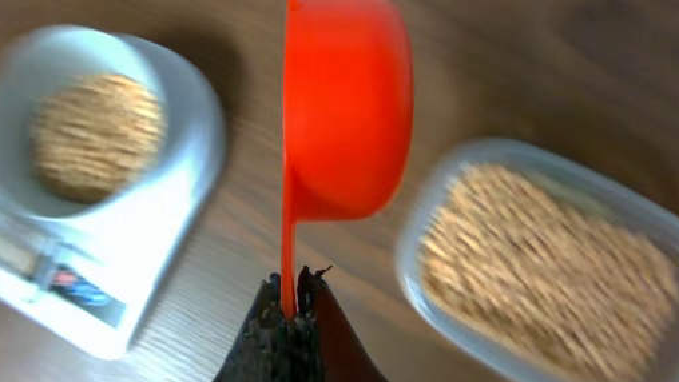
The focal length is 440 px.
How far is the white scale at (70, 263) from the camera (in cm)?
32.6
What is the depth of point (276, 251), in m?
0.320
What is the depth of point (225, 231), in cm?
32.6
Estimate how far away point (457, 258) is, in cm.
25.5
